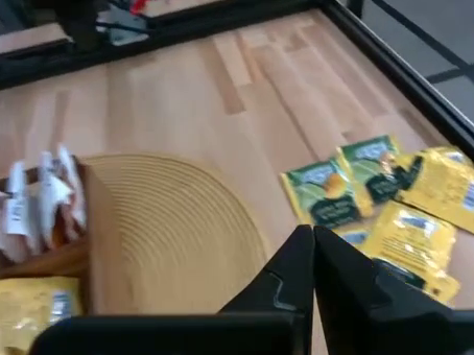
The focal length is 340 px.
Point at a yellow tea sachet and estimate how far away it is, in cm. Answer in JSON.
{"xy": [326, 202], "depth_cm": 31.6}
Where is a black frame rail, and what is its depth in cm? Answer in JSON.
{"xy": [15, 68], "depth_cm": 49.1}
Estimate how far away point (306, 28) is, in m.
0.528
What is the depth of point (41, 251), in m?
0.260
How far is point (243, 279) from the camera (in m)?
0.278
